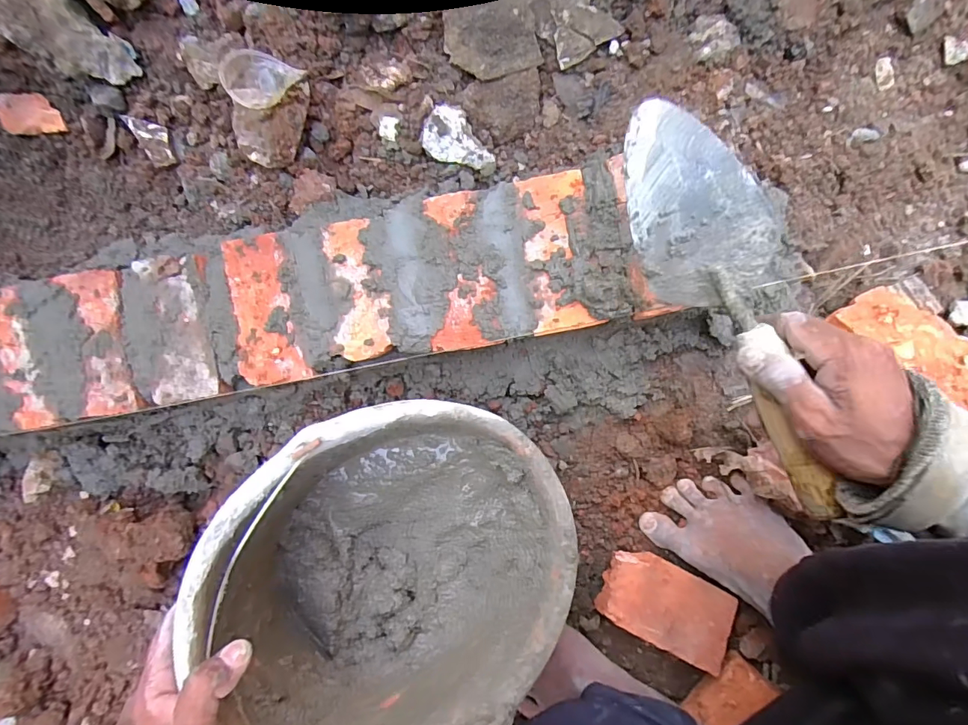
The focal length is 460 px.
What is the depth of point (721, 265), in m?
0.305
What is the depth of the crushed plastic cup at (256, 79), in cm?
49.2
